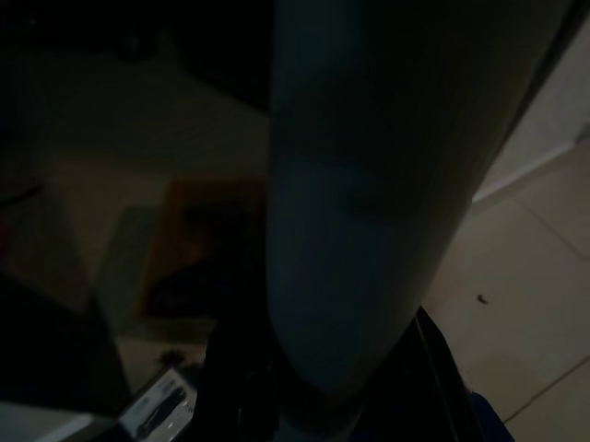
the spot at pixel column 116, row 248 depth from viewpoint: 852 mm
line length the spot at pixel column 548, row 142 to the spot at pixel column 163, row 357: 969 mm
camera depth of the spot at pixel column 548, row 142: 872 mm
